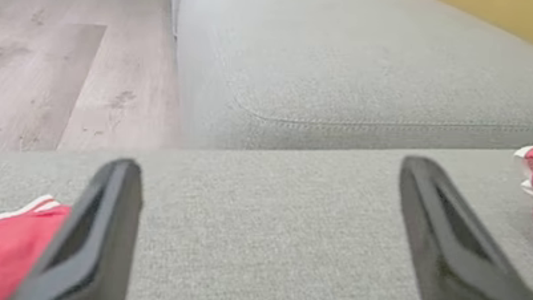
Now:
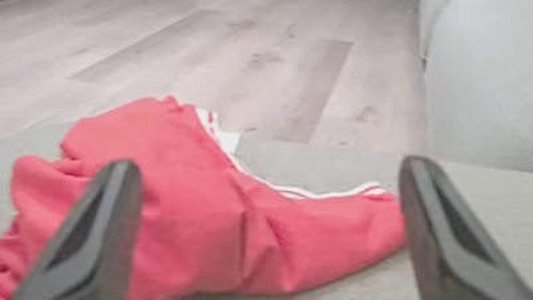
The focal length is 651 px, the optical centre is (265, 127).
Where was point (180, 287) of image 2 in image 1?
out of view
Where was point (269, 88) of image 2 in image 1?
[14, 83]
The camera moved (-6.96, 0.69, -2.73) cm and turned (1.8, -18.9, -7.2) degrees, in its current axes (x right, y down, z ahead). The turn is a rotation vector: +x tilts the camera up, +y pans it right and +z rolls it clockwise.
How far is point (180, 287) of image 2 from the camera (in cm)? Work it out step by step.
In image 1: out of view, so can't triangulate
Depth by eye ≈ 26.4 cm
